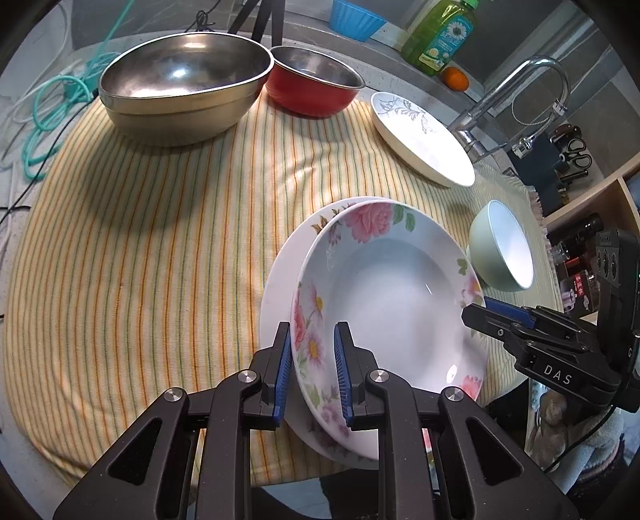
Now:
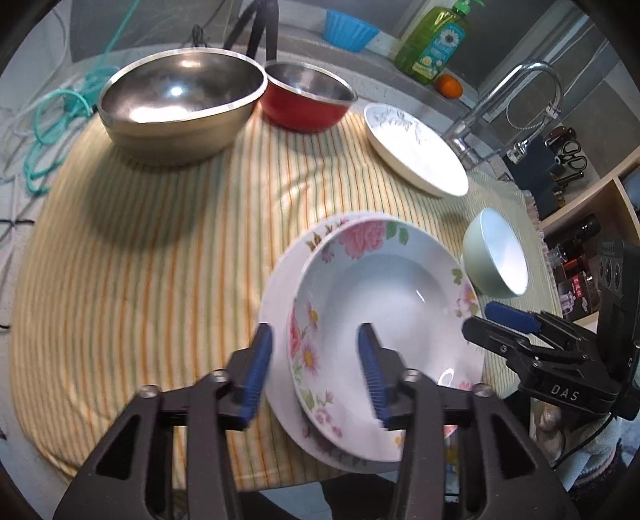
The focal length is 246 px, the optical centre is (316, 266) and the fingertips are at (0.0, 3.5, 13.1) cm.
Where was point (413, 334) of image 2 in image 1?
[418, 327]
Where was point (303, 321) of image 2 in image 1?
[308, 308]
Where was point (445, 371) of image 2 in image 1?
[450, 367]
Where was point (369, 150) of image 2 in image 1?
[375, 137]
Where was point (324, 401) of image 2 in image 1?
[329, 397]
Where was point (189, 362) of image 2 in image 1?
[187, 350]
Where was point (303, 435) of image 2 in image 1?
[306, 430]
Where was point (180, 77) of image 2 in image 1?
[184, 59]
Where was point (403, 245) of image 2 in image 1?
[409, 231]
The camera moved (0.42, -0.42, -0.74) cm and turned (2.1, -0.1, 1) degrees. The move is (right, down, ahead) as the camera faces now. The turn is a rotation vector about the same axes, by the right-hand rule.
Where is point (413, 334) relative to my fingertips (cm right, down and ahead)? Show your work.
Same point in image 1: (418, 327)
Lens distortion: small
Without the rotation = (418, 327) rotated by (-2.1, 0.1, -1) degrees = (421, 335)
Parallax in x = 421 - 413 = 8 px, too small to triangulate
Depth ≈ 18.4 cm
Right of the camera ≈ 7.9 cm
Down from the camera ≈ 5.5 cm
Offset = (right, down, depth) - fingertips = (7.9, 5.5, 18.4) - (0.0, 3.5, 13.1) = (7.9, 2.0, 5.3) cm
Between the fingers? no
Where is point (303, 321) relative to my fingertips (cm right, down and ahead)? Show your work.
Same point in image 1: (308, 308)
Lens distortion: small
Without the rotation = (308, 308) rotated by (-2.1, 0.1, -1) degrees = (309, 317)
Parallax in x = 309 - 303 = 6 px, too small to triangulate
Depth ≈ 13.2 cm
Right of the camera = (x - centre x) × depth / focal length = (303 - 316) × 13.2 / 246 = -0.7 cm
Down from the camera = (y - centre y) × depth / focal length = (321 - 266) × 13.2 / 246 = 3.0 cm
Offset = (right, down, depth) - fingertips = (-0.7, 3.0, 13.2) - (0.0, 3.5, 13.1) = (-0.7, -0.5, 0.1) cm
Between the fingers? yes
